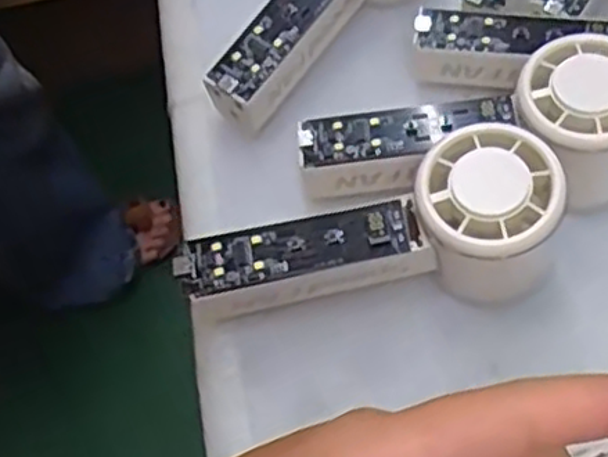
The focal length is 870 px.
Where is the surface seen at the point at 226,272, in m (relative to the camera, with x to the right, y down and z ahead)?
(-0.030, 0.017, 0.347)

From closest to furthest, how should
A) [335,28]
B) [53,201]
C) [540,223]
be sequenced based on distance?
1. [540,223]
2. [335,28]
3. [53,201]

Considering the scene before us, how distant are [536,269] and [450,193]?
0.199 ft

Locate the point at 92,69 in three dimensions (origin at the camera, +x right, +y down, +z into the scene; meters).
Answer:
(-0.294, -0.223, 1.242)

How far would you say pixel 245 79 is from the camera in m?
0.39

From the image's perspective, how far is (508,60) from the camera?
39.7cm

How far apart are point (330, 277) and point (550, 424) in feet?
0.57

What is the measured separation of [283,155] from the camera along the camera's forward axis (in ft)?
1.35

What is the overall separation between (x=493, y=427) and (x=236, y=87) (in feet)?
0.79

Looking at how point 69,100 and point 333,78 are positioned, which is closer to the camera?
point 333,78

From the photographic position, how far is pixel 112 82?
1.28 m

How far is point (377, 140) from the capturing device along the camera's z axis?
0.37 metres

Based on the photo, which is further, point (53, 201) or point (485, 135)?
point (53, 201)

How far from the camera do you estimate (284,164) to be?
16.02 inches

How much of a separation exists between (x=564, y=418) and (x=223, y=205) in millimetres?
248

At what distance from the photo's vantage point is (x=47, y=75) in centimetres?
122.6

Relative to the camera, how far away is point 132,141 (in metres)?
1.40

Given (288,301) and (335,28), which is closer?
(288,301)

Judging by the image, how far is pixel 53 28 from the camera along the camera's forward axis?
1.14m

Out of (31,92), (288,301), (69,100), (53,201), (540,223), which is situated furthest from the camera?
(69,100)

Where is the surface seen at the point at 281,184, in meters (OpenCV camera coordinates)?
(-0.010, -0.020, 0.401)

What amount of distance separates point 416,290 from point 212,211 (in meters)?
0.10
